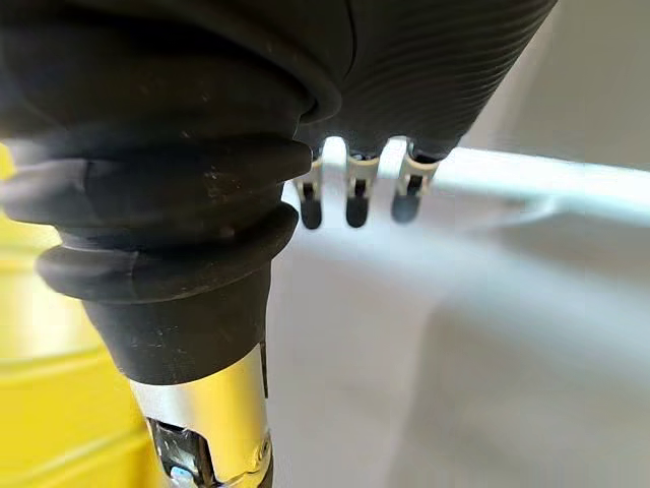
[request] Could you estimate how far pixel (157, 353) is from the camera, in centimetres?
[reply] About 7.0cm.
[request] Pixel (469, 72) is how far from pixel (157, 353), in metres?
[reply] About 0.091m.
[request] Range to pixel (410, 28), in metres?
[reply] About 0.054m.
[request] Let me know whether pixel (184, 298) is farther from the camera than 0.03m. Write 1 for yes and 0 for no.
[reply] 1
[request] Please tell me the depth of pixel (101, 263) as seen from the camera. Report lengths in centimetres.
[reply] About 5.6cm.
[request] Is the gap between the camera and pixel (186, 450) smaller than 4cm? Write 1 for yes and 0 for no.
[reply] 0
